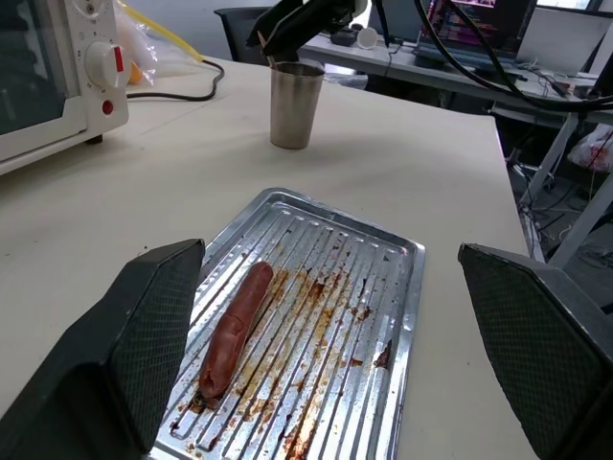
1. What is the distance between the sausage at (x=235, y=326) and the spot at (x=538, y=402), measured point to point?
They're about 16.0 cm apart.
2. how far the spot at (x=340, y=369) from the spot at (x=415, y=387)
About 4.1 cm, straight-line.
3. Depth reading at the sausage at (x=235, y=326)?
Its depth is about 20.6 cm.
4. Report the point-to-point distance between the spot at (x=254, y=415) and the spot at (x=168, y=288).
Roughly 12.8 cm in a straight line.
